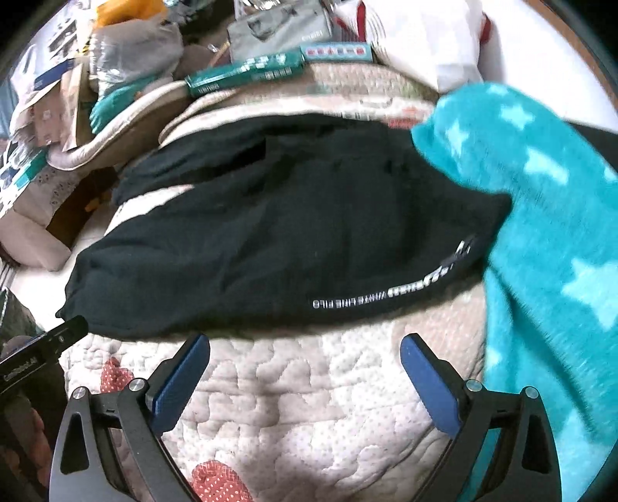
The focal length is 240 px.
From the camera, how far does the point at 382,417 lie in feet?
0.386

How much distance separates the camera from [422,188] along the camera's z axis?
223 mm

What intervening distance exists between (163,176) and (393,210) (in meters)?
0.310

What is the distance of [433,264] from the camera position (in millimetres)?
173

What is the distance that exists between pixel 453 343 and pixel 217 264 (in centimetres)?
19.2

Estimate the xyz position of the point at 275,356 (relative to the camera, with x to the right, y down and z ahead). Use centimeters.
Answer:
(-2.0, 6.1, 15.2)

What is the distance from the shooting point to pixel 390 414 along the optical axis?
4.62 inches

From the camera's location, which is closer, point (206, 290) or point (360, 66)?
point (206, 290)

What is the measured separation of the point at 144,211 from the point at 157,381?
27.8 cm

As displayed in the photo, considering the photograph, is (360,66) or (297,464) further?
(360,66)

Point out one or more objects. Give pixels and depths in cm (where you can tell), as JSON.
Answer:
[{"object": "quilted bed cover", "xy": [309, 393], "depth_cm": 13.4}, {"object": "teal star-patterned blanket", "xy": [541, 251]}]

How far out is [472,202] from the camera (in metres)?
0.181

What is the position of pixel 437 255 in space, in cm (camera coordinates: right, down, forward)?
(11.0, -0.9, 17.7)

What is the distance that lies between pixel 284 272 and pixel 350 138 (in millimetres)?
230

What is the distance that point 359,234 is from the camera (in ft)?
0.644

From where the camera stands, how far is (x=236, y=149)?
256mm

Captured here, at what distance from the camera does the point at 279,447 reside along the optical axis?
11.2 cm

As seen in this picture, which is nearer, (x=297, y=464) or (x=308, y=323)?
(x=297, y=464)
